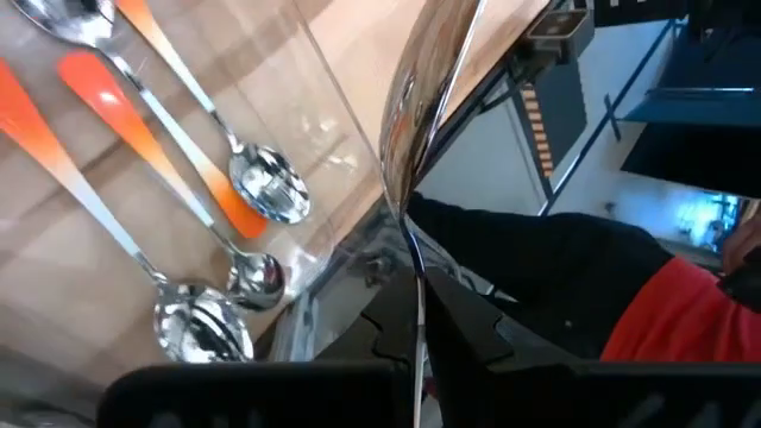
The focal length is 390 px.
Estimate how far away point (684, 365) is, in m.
0.035
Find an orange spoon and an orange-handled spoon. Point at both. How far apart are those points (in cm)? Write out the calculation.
Orange spoon: pixel (83, 71), depth ~ 16.8 cm
Orange-handled spoon: pixel (257, 278), depth ~ 24.5 cm
Gap across the image ~ 11.5 cm
Depth gap = 24.5 - 16.8 = 7.7 cm
Distance = sqrt(gap across the image**2 + depth gap**2) = sqrt(11.5**2 + 7.7**2) = 13.8 cm
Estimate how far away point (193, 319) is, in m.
0.214
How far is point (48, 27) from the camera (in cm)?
15.7
